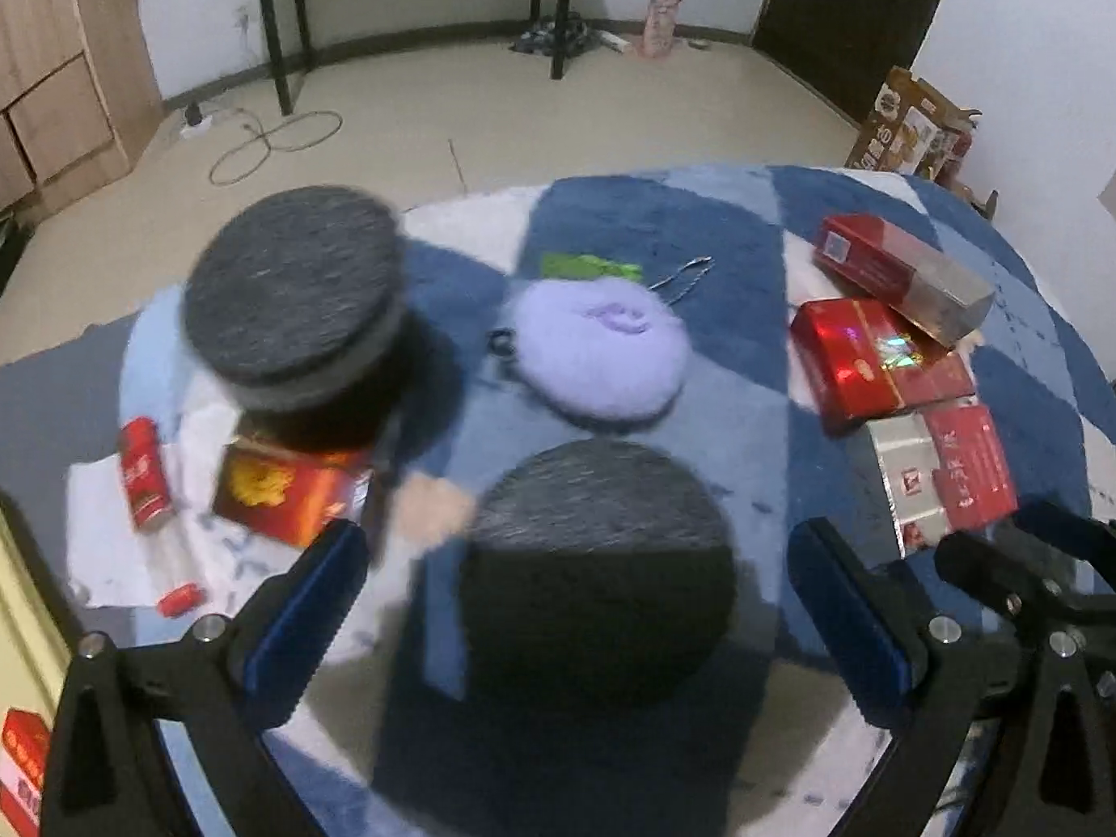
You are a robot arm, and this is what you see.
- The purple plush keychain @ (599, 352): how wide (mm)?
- About 64 mm.
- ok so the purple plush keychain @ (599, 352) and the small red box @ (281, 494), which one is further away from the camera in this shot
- The purple plush keychain.
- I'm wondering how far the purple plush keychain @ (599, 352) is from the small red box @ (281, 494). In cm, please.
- About 11.2 cm.
